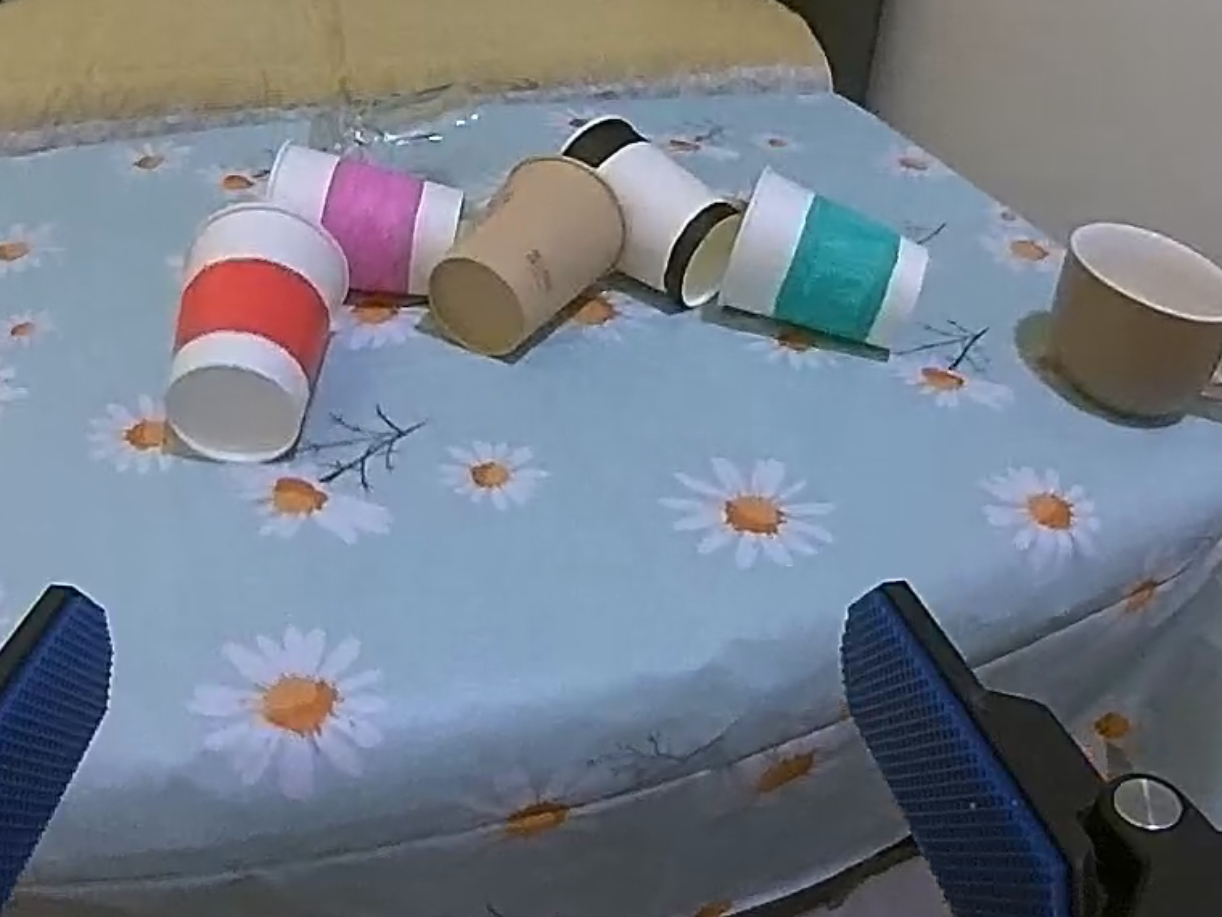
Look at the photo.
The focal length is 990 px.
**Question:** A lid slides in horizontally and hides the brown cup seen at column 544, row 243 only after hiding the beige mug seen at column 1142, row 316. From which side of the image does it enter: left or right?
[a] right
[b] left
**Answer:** [a] right

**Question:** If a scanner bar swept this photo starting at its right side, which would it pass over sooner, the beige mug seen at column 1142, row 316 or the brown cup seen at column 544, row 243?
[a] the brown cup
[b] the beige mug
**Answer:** [b] the beige mug

